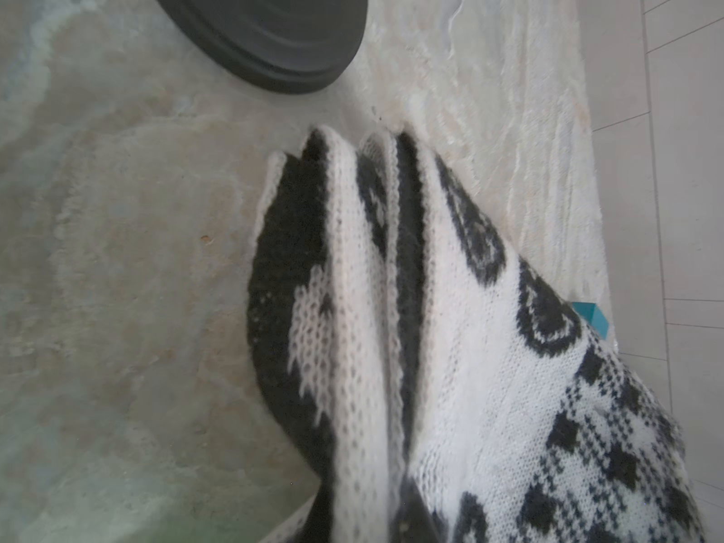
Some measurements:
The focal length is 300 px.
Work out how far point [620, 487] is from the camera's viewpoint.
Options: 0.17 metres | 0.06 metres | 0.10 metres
0.17 metres

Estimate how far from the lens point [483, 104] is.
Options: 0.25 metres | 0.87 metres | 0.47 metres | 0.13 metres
0.25 metres

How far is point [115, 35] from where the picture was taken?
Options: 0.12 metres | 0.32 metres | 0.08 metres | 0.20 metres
0.12 metres

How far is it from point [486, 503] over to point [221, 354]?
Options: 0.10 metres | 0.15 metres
0.15 metres

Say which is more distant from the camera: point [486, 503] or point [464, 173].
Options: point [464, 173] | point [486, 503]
point [464, 173]

